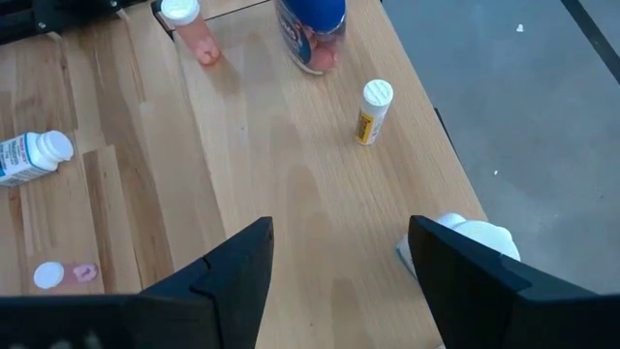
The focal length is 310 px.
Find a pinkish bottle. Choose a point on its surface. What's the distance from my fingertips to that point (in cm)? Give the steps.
Where the fingertips would meet: at (346, 227), depth ≈ 10.9 cm
Pinkish bottle: at (190, 20), depth ≈ 23.1 cm
Ahead = object depth - fingertip depth = 23.1 - 10.9 = 12.2 cm
Right of the fingertips ≈ -10.4 cm
Down from the fingertips ≈ -13.2 cm
Distance = sqrt(ahead^2 + right^2 + down^2) = sqrt(12.2^2 + (-10.4)^2 + (-13.2)^2) = 20.8 cm
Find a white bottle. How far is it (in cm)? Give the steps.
Position in the image: (33, 153)
Edges: (25, 133), (40, 175)
Size in the image = sqrt((40 - 25)^2 + (175 - 133)^2) = 45 px
Physical size ≈ 5.5 cm
Depth = focal length * physical size / size in the image = 310 * 5.5 / 45 = 37.9 cm
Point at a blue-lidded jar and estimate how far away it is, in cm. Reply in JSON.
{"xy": [311, 18], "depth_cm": 20.6}
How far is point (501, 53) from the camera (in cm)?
139.5
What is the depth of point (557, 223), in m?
1.199
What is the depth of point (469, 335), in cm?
7.2
